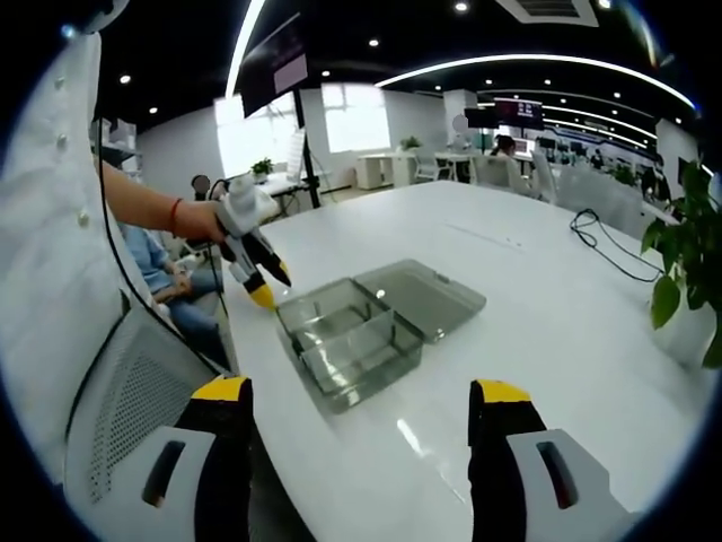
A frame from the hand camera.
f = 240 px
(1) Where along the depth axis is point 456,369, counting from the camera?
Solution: approx. 0.238 m
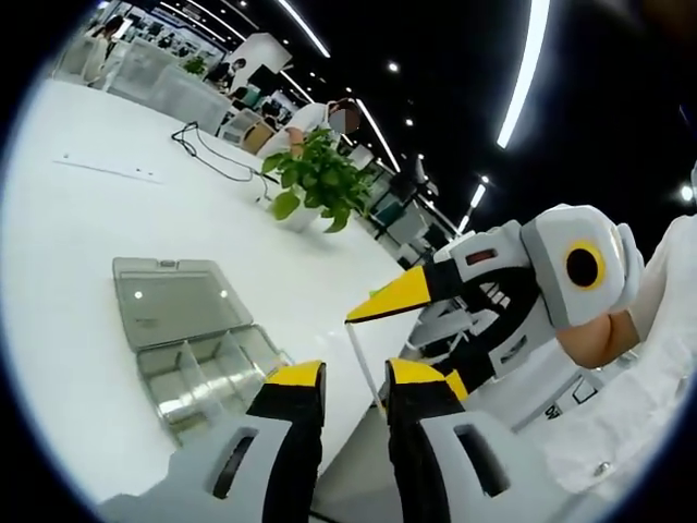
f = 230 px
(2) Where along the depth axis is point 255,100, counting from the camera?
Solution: approx. 2.780 m
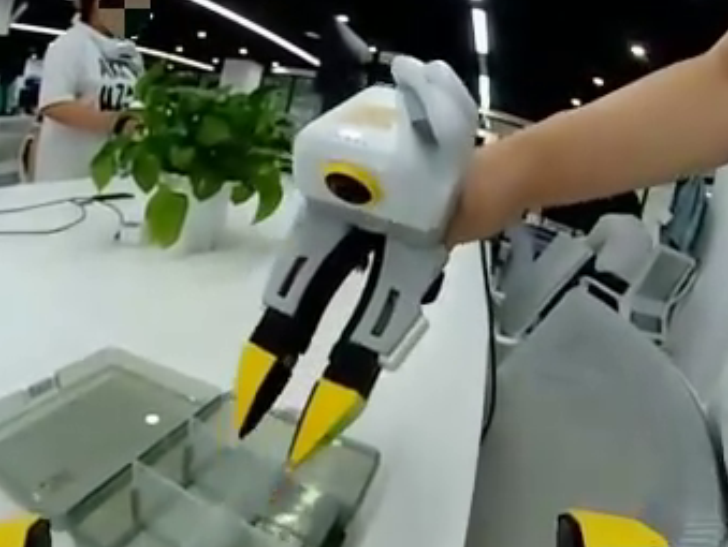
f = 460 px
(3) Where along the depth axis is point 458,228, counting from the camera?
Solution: approx. 0.253 m
